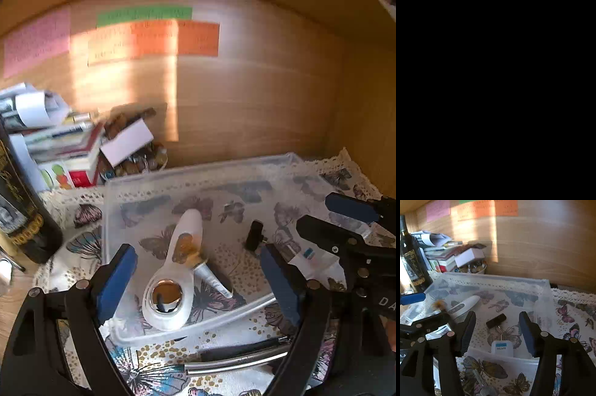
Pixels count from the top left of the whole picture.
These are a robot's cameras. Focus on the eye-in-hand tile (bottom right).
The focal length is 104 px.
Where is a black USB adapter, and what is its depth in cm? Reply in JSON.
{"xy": [496, 320], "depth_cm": 20.5}
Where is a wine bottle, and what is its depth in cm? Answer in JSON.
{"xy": [410, 258], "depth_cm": 21.4}
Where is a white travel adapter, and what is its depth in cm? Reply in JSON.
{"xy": [502, 348], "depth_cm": 13.0}
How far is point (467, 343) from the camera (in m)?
0.074
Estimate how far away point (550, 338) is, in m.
0.068
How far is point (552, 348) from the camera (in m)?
0.057
